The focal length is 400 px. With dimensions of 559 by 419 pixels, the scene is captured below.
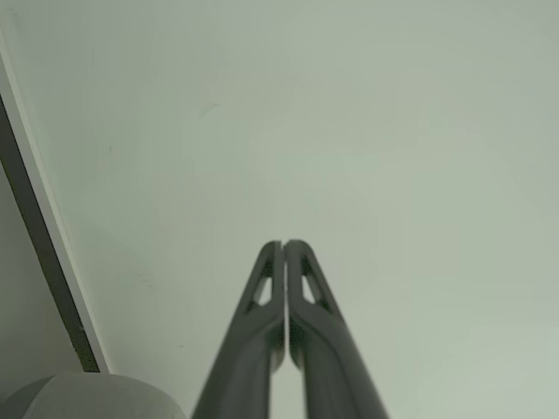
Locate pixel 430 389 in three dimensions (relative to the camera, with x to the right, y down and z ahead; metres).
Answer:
(0.376, 0.449, 0.961)

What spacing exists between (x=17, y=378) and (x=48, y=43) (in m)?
0.609

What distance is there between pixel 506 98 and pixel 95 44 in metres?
0.628

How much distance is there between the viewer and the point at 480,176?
0.675 meters

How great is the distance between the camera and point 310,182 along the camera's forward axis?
692 millimetres

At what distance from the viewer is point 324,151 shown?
664mm

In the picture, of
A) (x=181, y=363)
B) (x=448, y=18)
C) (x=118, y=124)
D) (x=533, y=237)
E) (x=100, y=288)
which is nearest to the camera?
(x=448, y=18)

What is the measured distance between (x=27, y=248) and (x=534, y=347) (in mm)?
1099

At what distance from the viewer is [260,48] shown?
58.5cm

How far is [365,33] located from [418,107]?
0.465ft

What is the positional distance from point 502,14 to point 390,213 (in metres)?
0.345

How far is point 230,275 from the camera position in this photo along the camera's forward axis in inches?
31.61

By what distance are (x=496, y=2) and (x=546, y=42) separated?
3.88 inches

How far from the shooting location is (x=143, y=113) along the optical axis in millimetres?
638

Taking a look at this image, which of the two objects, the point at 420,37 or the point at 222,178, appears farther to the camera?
the point at 222,178

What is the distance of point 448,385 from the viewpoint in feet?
3.123

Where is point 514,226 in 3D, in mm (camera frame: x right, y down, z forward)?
(431, 32, 720)

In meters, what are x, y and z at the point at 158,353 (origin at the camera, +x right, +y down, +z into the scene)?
(-0.289, 0.346, 0.930)

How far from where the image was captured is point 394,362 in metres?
0.918

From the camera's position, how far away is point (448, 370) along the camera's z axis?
922 millimetres

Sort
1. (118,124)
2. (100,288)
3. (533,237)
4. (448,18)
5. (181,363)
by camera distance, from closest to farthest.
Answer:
(448,18), (118,124), (533,237), (100,288), (181,363)

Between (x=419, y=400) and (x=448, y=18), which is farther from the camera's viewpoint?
(x=419, y=400)

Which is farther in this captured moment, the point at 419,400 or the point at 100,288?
the point at 419,400
